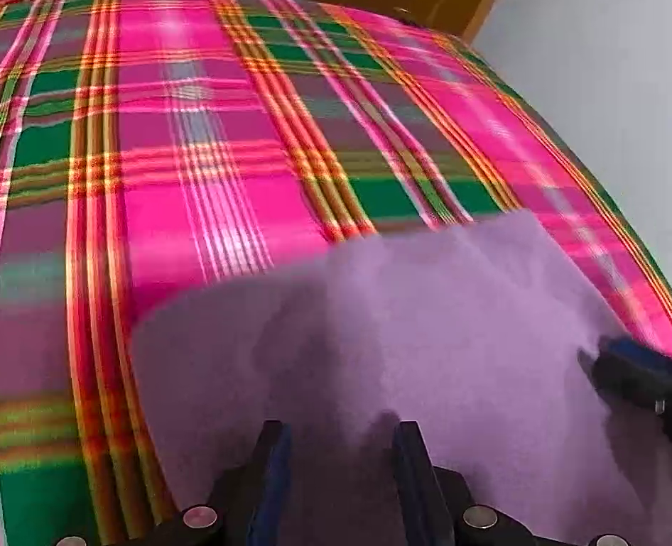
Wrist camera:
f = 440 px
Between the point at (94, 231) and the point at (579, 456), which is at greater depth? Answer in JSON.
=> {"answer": "point at (94, 231)"}
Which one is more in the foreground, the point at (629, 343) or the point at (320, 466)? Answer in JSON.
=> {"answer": "point at (320, 466)"}
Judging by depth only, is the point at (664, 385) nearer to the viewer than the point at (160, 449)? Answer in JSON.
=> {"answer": false}
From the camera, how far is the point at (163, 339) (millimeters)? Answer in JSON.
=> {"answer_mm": 132}
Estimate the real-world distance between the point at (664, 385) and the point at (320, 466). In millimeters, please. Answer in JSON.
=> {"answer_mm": 146}
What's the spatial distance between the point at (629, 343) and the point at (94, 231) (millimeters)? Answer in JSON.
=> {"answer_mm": 264}
